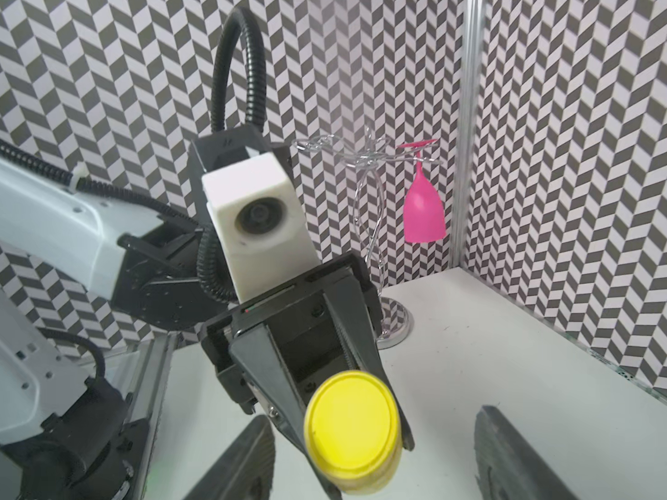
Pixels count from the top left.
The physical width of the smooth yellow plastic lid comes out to 1.3 inches.
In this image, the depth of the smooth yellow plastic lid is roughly 4.1 inches.
